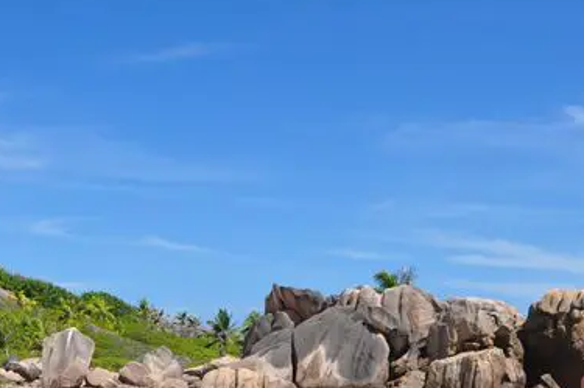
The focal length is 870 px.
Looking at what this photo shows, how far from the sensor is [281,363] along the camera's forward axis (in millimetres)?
39138

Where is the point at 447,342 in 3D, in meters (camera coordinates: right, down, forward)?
(7.66, 7.28, 42.76)

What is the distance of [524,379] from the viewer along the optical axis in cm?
4281

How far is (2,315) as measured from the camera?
61.5 meters

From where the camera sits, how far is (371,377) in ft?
128

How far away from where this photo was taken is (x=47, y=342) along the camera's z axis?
3633 cm

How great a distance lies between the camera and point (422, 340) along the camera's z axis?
44460 mm

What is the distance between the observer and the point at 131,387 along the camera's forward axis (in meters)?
33.7

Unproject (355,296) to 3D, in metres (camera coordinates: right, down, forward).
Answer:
(3.39, 5.47, 46.27)

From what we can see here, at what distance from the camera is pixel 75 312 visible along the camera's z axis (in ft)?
247

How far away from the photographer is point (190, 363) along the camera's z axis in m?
64.7
